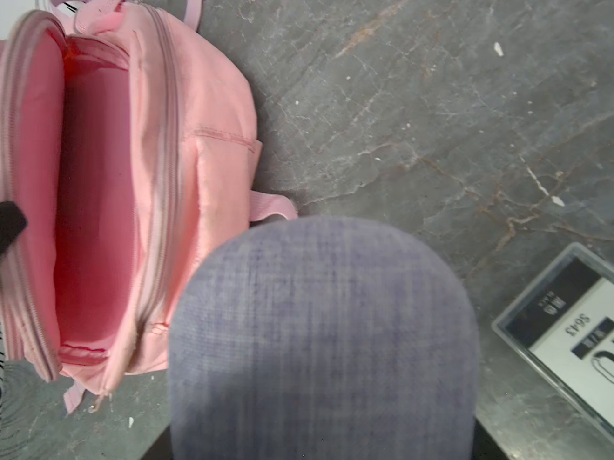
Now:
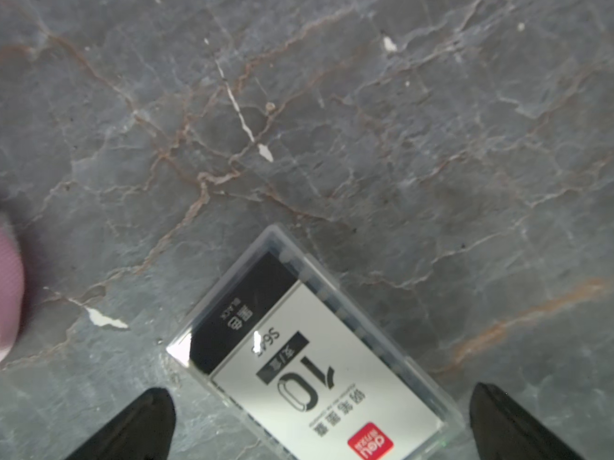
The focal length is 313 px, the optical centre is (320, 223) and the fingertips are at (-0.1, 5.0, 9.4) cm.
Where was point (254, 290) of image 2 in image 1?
[565, 285]
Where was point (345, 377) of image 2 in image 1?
out of view
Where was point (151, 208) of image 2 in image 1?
[473, 241]
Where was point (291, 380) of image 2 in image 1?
[604, 357]
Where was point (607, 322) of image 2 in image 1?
out of view
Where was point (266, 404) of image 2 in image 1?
[580, 376]
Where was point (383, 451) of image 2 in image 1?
out of view
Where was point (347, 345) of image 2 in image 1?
out of view
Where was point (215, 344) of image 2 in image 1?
[534, 325]
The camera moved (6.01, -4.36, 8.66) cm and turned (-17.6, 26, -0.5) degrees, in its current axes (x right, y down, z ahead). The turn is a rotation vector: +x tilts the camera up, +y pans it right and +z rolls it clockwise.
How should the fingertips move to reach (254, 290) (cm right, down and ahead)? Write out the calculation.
In image 1: (565, 285)
Lens distortion: small
With the camera's turn undone = (565, 285) rotated by (17.6, -26, 0.5) degrees = (385, 185)
Shift in x = 385 - 254 = 131 px
Pixels from centre = 385 - 320 = 65 px
Depth = (focal length * move right - pixels from centre * move ahead) / shift = (313 * 6.01 - 65 * 8.66) / 131 = (1881.13 - 562.9) / 131 = 1318.23 / 131 = 10.1 cm
Right of the camera ~ -2.1 cm
Down from the camera ~ 2.0 cm
From the fingertips = (right, down, depth) - fingertips = (-2.1, 2.0, 10.1) - (-0.1, 5.0, 9.4) = (-2.0, -3.0, 0.7) cm
Would closing now pinch that exact spot? no
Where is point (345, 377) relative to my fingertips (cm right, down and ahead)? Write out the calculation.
In image 1: out of view, so can't triangulate
Depth ~ 10.3 cm
Right of the camera ~ 0.8 cm
Down from the camera ~ 4.8 cm
From the fingertips = (right, down, depth) - fingertips = (0.8, 4.8, 10.3) - (-0.1, 5.0, 9.4) = (0.9, -0.2, 0.9) cm
Would closing now pinch that exact spot? maybe
